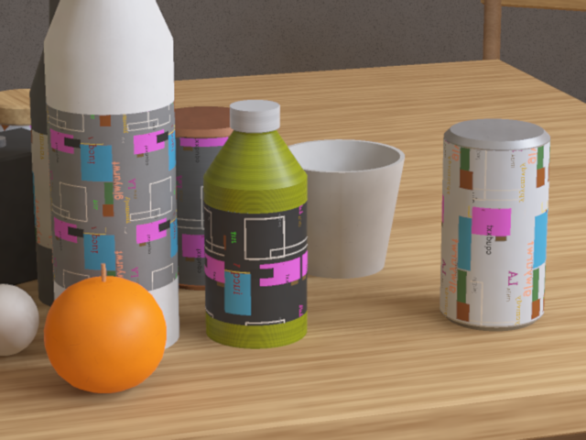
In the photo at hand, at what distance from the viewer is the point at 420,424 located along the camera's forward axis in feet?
3.43

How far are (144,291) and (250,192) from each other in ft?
0.31

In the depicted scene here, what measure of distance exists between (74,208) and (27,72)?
3.19 m

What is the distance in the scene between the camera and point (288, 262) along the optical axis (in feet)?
3.68

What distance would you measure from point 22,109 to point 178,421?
0.38 metres

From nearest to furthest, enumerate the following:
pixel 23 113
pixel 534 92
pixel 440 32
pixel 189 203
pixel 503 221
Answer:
1. pixel 503 221
2. pixel 189 203
3. pixel 23 113
4. pixel 534 92
5. pixel 440 32

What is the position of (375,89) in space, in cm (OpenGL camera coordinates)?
(8.1, 12.7, -180.9)

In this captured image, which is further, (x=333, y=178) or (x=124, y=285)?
(x=333, y=178)

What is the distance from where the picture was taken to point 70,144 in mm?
1084

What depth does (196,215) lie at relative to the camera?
1.22 metres

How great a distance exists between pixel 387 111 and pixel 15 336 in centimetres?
69.1

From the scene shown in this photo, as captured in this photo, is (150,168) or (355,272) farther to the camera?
(355,272)

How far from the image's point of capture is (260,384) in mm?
1075

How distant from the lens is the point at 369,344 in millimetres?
1137

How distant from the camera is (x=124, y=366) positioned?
3.393 ft

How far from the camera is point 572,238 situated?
134.2cm

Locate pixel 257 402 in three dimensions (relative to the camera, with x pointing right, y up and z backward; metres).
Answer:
(-0.020, -0.103, -1.048)
